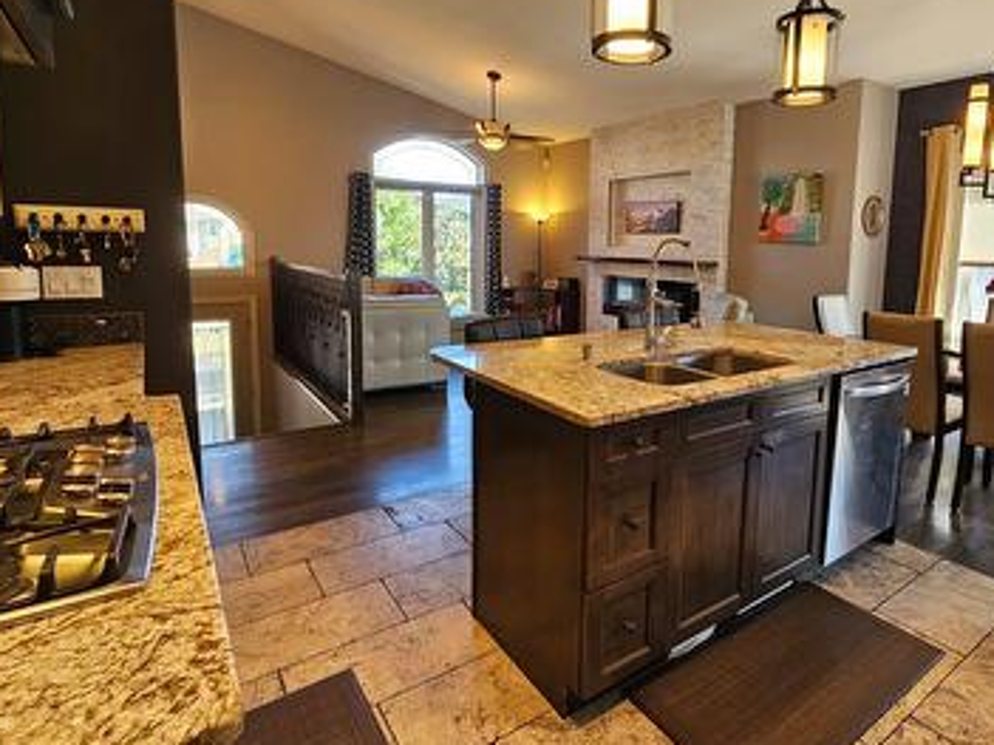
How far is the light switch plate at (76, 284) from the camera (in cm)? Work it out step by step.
Edges: (40, 282), (103, 282)
Actual size ≈ 22.1 cm
Apparent size = 103 - 40 = 63 px
Focal length ≈ 590 px
Depth = focal length · actual size / apparent size = 590 · 22.1 / 63 = 207.0 cm
